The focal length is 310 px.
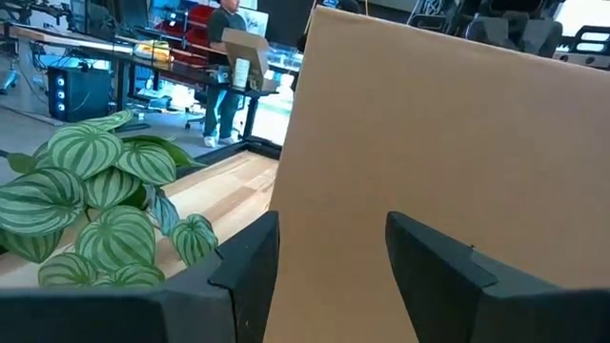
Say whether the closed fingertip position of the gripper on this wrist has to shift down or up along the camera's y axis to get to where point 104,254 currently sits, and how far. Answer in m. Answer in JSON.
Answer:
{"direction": "down", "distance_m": 0.050}

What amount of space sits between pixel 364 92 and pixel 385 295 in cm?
12.4

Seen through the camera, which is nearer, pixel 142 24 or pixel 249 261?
pixel 249 261

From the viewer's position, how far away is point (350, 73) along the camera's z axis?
0.177 m

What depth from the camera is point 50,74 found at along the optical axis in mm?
3361

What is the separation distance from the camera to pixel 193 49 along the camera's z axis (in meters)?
3.493

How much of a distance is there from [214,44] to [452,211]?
12.381 feet

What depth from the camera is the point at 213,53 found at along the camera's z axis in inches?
138.13

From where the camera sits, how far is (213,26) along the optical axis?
339.3 centimetres

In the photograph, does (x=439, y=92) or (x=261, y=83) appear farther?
(x=261, y=83)

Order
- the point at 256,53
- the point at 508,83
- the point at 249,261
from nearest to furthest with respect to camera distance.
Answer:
1. the point at 249,261
2. the point at 508,83
3. the point at 256,53

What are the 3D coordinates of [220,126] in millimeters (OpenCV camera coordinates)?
(-1006, -565, 3578)

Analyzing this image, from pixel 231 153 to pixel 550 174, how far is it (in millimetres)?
813

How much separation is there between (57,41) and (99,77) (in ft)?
1.659

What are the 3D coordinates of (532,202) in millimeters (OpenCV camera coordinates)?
(125, 15, 170)

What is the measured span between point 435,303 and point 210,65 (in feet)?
12.479

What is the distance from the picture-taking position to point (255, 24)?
347.5cm

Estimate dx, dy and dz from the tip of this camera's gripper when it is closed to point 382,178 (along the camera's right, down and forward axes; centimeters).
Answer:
(3.4, -1.7, 7.1)

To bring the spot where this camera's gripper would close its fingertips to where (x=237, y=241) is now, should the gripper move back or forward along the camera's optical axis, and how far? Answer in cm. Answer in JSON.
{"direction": "back", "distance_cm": 3.0}

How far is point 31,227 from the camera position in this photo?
0.275 meters

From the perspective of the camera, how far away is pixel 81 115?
141.93 inches

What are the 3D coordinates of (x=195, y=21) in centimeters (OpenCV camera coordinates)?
(-131.6, -181.1, 361.4)

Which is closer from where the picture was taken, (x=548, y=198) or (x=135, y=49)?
(x=548, y=198)

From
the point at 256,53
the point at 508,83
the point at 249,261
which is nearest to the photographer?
the point at 249,261

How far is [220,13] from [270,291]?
3866 millimetres

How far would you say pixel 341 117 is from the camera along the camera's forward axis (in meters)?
0.179

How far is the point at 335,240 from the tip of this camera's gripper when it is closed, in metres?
0.085
